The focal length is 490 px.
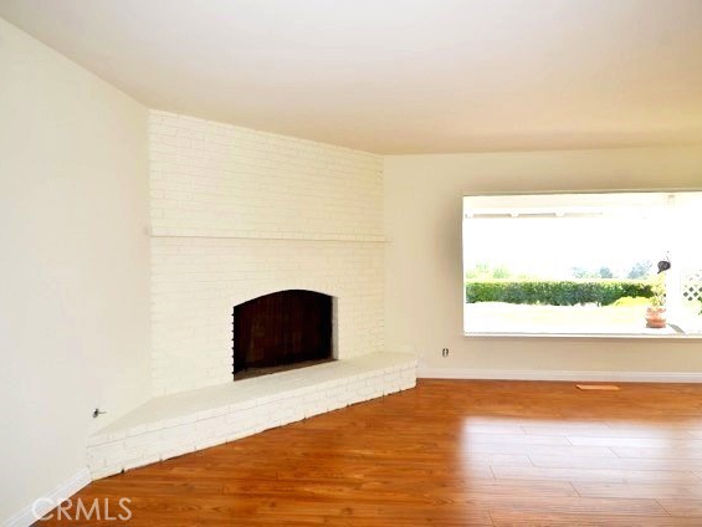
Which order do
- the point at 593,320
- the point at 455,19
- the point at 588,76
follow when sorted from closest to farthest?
the point at 455,19, the point at 588,76, the point at 593,320

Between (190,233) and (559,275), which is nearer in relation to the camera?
(190,233)

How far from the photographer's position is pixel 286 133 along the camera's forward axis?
453 cm

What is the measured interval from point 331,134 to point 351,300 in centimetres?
175

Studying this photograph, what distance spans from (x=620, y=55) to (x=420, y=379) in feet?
12.2

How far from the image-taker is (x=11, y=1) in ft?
7.12

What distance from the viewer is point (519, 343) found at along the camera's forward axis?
5398mm

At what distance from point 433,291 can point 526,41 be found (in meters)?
3.28

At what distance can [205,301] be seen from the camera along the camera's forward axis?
4.13m

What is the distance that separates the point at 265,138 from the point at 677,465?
4.04m

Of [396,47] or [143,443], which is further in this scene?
[143,443]

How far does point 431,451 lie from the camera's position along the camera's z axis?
340 cm

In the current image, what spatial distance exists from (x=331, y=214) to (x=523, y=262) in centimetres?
228

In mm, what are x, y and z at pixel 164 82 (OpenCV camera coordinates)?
(-1228, -1191, 3211)

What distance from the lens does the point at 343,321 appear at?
5180 mm

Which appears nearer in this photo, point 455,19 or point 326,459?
point 455,19

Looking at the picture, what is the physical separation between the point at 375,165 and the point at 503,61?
2.69 meters

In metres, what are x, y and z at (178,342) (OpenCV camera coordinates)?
(-1.40, 0.64, 3.96)

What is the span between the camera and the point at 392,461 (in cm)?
325

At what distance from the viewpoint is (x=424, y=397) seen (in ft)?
15.6

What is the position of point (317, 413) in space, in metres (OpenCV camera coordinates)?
(-0.30, 1.32, 4.28)

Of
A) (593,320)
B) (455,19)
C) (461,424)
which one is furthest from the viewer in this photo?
(593,320)

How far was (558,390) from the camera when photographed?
16.2 feet
